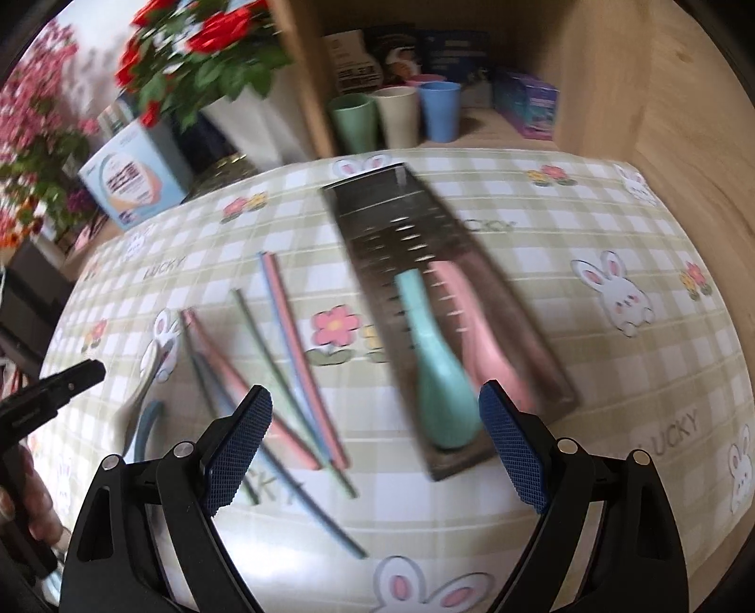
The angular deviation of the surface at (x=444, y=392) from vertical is 77 deg.
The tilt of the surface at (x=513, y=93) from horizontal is 89 deg.
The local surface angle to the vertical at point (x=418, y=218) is 88 deg.
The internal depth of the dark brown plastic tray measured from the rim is 41 millimeters.
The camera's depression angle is 55 deg.
